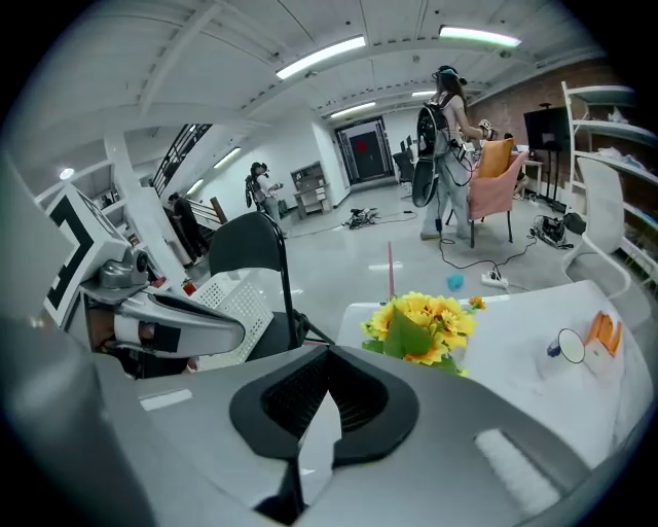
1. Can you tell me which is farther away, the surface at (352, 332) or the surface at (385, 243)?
the surface at (385, 243)
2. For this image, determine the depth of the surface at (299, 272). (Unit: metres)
1.73 m
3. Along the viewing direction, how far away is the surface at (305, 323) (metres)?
0.50 m
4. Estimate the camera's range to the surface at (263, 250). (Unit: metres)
0.45 m
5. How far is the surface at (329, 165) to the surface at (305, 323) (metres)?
4.50 m
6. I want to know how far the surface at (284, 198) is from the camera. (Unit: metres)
4.22 m
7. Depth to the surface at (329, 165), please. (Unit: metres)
3.82 m
